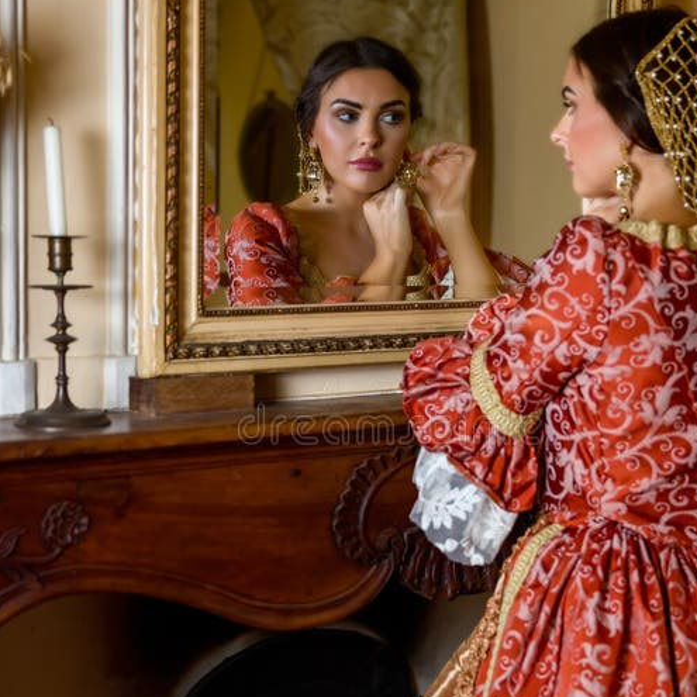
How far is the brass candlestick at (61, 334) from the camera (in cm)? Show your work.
Edge pixels: (56, 234), (63, 430)
Actual size ≈ 23.9 cm
Size in pixels = √((63 − 56)² + (430 − 234)²) = 196 px
Focal length ≈ 1340 px
Distance = focal length × actual size ÷ size in pixels = 1340 × 23.9 ÷ 196 = 163.4 cm
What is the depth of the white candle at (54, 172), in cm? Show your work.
Edge pixels: (50, 121), (58, 237)
Actual size ≈ 13.7 cm
Size in pixels = √((58 − 50)² + (237 − 121)²) = 116 px
Distance = focal length × actual size ÷ size in pixels = 1340 × 13.7 ÷ 116 = 158.3 cm
